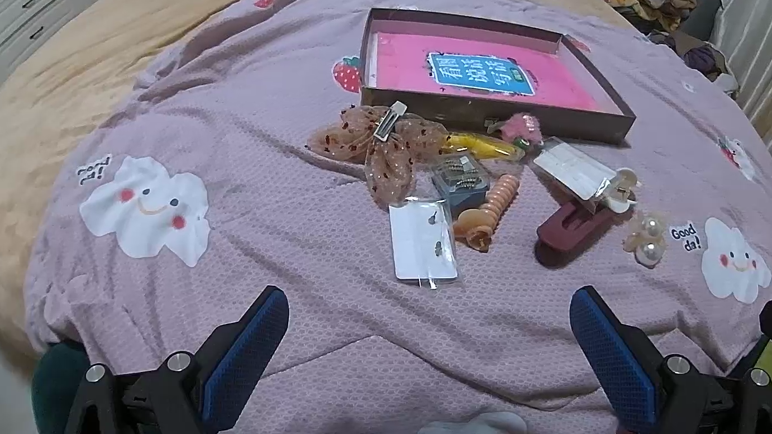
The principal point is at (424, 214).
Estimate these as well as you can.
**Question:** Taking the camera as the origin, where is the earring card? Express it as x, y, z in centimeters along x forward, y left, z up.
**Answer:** 23.0, 0.3, -3.1

